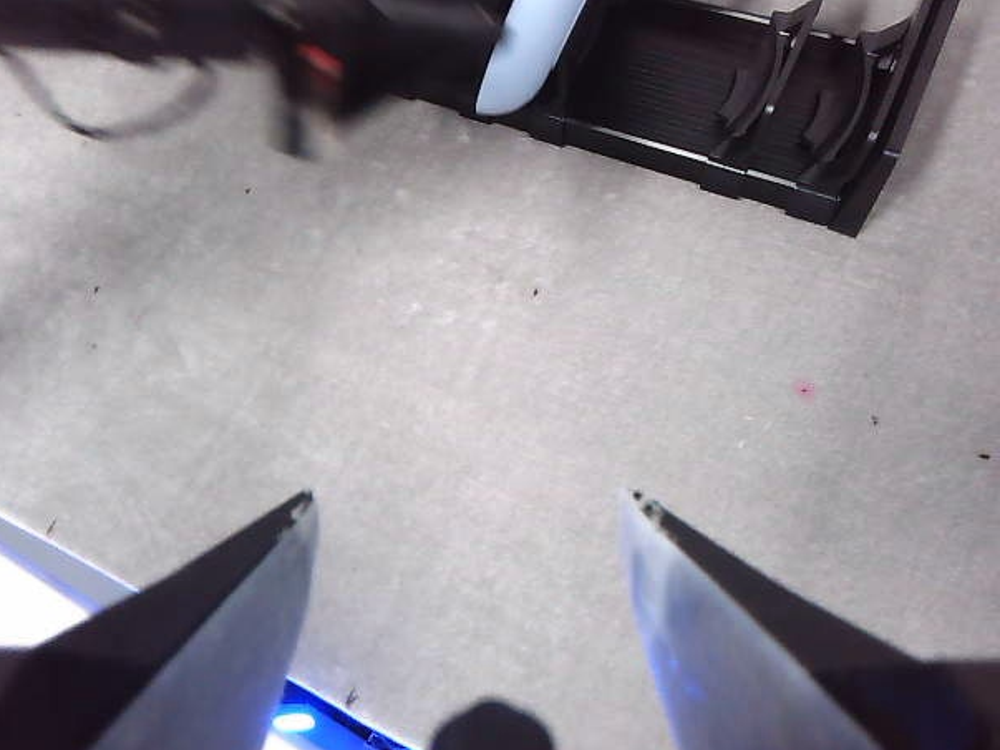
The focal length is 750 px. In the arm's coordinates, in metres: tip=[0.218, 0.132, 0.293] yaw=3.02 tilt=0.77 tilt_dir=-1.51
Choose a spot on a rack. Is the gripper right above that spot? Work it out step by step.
Rack: pixel (801, 120)
Spot straight below the gripper: (571, 613)
Offset right in the picture ≈ 0.147 m
Offset up in the picture ≈ 0.277 m
Picture right, in the arm's axes = (cos(yaw), sin(yaw)) = (cos(3.02), sin(3.02)) = (-0.993, 0.121)
Picture up, in the arm's axes = (-sin(yaw), cos(yaw)) = (-0.121, -0.993)
Move = offset right · picture right + offset up · picture up = 0.147 · (-0.993, 0.121) + 0.277 · (-0.121, -0.993) = (-0.179, -0.257) m
Target = tip + move = (0.218, 0.132) + (-0.179, -0.257) = (0.039, -0.125) m
Distance to move = √((-0.179)² + (-0.257)²) = 0.313 m
Lined up (within 0.02 m)? 0.313 ≥ 0.02, so no
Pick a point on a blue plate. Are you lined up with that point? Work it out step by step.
Blue plate: pixel (528, 38)
Spot straight below the gripper: (571, 613)
Offset right in the picture ≈ -0.005 m
Offset up in the picture ≈ 0.260 m
Picture right, in the arm's axes = (cos(yaw), sin(yaw)) = (cos(3.02), sin(3.02)) = (-0.993, 0.121)
Picture up, in the arm's axes = (-sin(yaw), cos(yaw)) = (-0.121, -0.993)
Move = offset right · picture right + offset up · picture up = -0.005 · (-0.993, 0.121) + 0.260 · (-0.121, -0.993) = (-0.026, -0.259) m
Target = tip + move = (0.218, 0.132) + (-0.026, -0.259) = (0.192, -0.127) m
Distance to move = √((-0.026)² + (-0.259)²) = 0.260 m
Lined up (within 0.02 m)? 0.260 ≥ 0.02, so no
